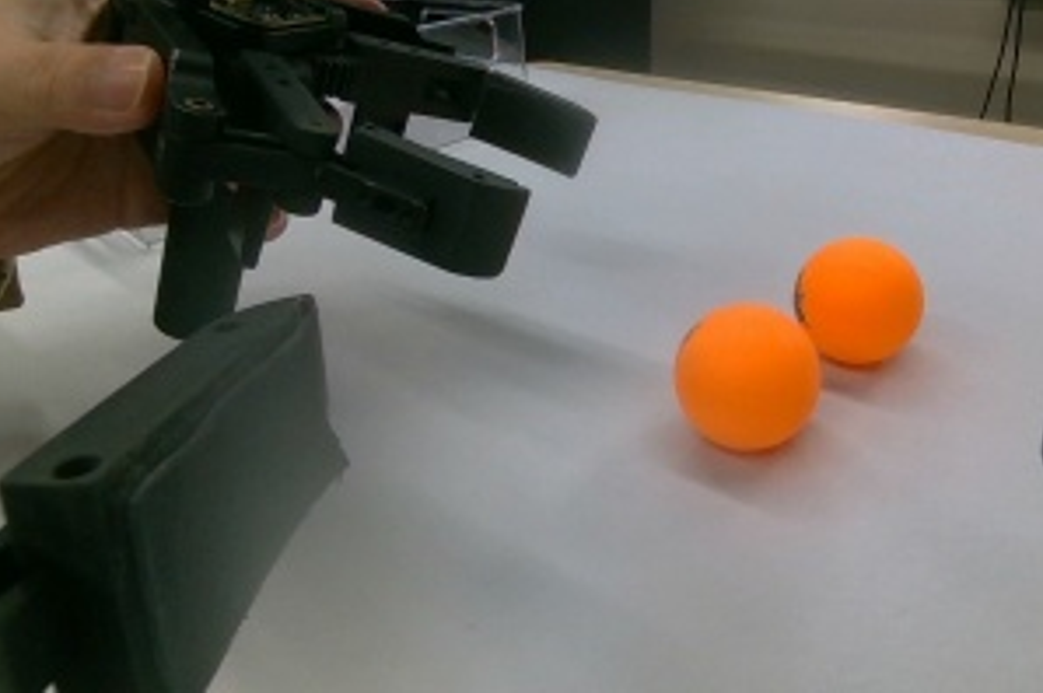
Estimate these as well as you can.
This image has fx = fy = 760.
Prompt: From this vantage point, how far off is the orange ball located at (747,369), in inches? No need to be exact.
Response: 8

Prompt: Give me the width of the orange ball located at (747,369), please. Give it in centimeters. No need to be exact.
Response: 4

